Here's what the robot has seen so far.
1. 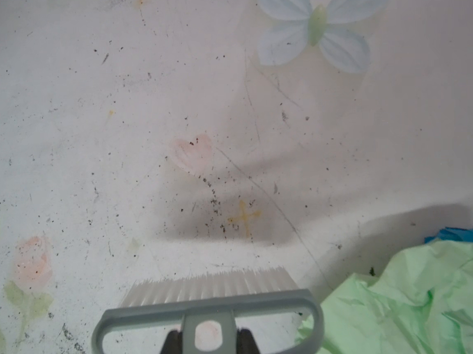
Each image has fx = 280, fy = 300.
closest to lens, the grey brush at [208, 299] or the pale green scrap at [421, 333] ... the grey brush
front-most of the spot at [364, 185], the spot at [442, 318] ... the spot at [442, 318]
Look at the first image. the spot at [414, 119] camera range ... 214 millimeters
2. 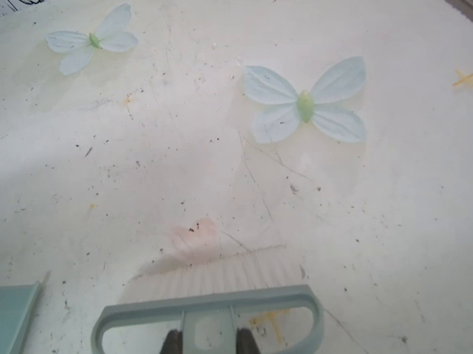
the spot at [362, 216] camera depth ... 191 millimeters
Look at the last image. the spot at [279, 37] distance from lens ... 278 millimeters
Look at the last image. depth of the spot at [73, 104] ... 257 millimeters
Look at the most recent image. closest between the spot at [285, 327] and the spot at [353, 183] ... the spot at [285, 327]
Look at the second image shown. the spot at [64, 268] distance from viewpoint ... 182 millimeters
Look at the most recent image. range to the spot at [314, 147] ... 218 millimeters
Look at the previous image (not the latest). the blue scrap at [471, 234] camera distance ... 183 millimeters
